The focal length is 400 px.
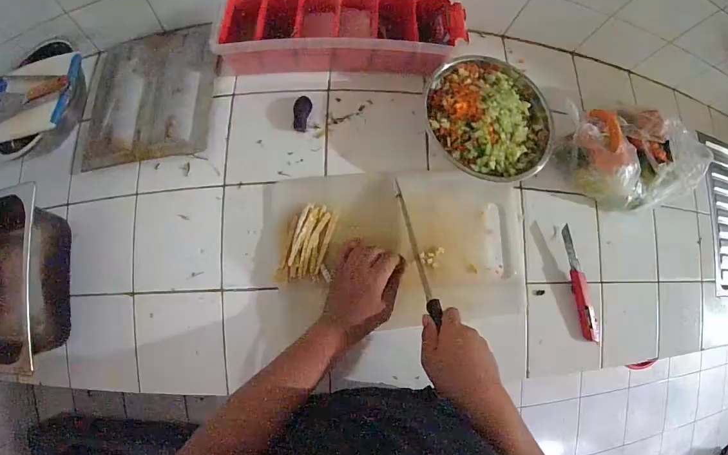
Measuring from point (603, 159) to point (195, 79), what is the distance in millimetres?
660

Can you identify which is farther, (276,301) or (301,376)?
(276,301)

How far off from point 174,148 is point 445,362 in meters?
0.507

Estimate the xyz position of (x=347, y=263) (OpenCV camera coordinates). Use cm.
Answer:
(-2.2, 4.7, 52.5)

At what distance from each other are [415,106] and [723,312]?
32.88 inches

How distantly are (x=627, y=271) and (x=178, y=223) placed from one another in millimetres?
769

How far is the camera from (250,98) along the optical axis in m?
0.606

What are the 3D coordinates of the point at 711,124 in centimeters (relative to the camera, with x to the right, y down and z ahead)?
(86.2, -32.0, 69.8)

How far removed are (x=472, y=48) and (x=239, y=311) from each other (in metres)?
0.588

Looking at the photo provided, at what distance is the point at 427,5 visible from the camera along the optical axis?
54.1 centimetres

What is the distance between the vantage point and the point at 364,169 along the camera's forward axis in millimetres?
597

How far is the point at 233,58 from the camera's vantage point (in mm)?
586

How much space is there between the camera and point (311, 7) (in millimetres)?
537

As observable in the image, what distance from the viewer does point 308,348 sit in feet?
1.526

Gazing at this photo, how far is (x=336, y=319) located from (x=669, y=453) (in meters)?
2.293

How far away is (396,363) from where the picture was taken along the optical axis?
56.7cm

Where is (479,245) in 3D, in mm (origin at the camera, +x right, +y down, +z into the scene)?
(175, 25, 585)

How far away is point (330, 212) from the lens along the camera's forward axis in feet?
1.875

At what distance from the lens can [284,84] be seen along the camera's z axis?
1.999 feet
